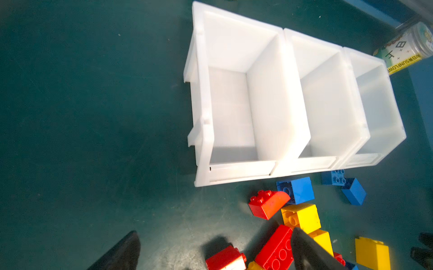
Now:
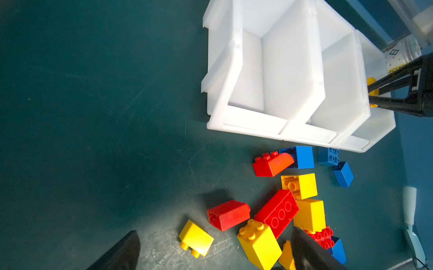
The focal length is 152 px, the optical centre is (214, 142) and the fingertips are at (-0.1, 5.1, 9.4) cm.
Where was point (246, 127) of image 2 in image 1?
[234, 177]
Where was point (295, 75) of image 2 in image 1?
[278, 116]
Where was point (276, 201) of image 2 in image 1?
[275, 241]
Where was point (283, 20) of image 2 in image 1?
[261, 58]
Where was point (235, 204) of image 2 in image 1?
[231, 255]
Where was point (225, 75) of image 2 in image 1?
[201, 146]
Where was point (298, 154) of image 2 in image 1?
[294, 189]
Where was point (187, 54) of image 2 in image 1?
[172, 112]
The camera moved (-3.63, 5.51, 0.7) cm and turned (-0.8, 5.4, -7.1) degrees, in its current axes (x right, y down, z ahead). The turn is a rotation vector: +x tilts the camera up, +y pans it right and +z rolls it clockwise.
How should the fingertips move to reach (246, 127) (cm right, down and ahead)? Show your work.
Match in image 1: (234, 177)
Lens distortion: small
Corrected for the turn = (234, 177) rotated by (0.8, -5.4, 7.1) degrees = (215, 176)
Disparity in y = 176 - 127 = 49 px
Pixels from centre = 176 - 142 = 34 px
Depth = (focal length * move down - pixels from centre * move ahead) / disparity = (152 * 5.51 - 34 * 0.7) / 49 = (837.52 - 23.8) / 49 = 813.72 / 49 = 16.6 cm
Right of the camera = (x - centre x) * depth / focal length = (246 - 214) * 16.6 / 152 = 3.5 cm
Down from the camera = (y - centre y) * depth / focal length = (127 - 142) * 16.6 / 152 = -1.6 cm
Offset = (right, down, depth) - fingertips = (3.5, -1.6, 16.6) - (-0.1, 5.1, 9.4) = (3.6, -6.7, 7.2) cm
Between the fingers? no
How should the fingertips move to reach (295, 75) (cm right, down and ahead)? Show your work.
Match in image 1: (278, 116)
Lens distortion: small
Corrected for the turn = (278, 116) rotated by (0.8, -5.4, 7.1) degrees = (265, 122)
Disparity in y = 122 - 75 = 47 px
Pixels from centre = 122 - 142 = -20 px
Depth = (focal length * move down - pixels from centre * move ahead) / disparity = (152 * 5.51 - (-20) * 0.7) / 47 = (837.52 - (-14)) / 47 = 851.52 / 47 = 18.1 cm
Right of the camera: about 9.8 cm
Down from the camera: about -7.5 cm
Offset = (right, down, depth) - fingertips = (9.8, -7.5, 18.1) - (-0.1, 5.1, 9.4) = (9.9, -12.6, 8.7) cm
Between the fingers? no
